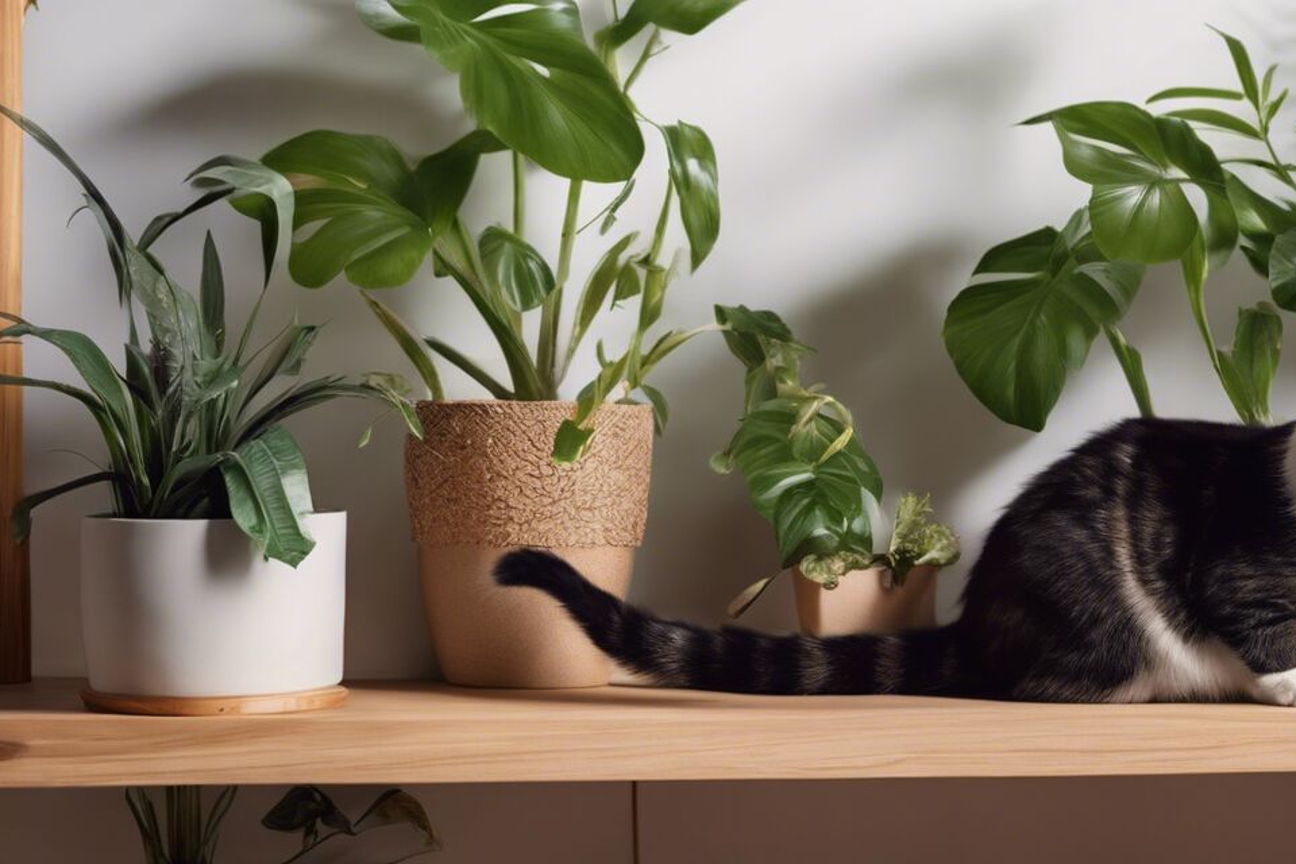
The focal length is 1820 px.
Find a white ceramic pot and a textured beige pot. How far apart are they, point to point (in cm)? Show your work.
White ceramic pot: at (209, 609), depth ~ 120.4 cm
Textured beige pot: at (516, 510), depth ~ 133.5 cm
Offset across the image ~ 19.3 cm
Depth offset = 133.5 - 120.4 = 13.1 cm
Distance = sqrt(offset across the image**2 + depth offset**2) = sqrt(19.3**2 + 13.1**2) = 23.3 cm
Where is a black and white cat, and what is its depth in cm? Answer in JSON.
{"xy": [1169, 560], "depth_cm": 129.0}
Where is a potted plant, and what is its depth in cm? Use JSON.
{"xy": [201, 483], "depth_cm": 124.1}
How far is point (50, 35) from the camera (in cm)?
147.4
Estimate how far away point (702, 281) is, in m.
1.521
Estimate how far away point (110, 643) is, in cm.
121.4
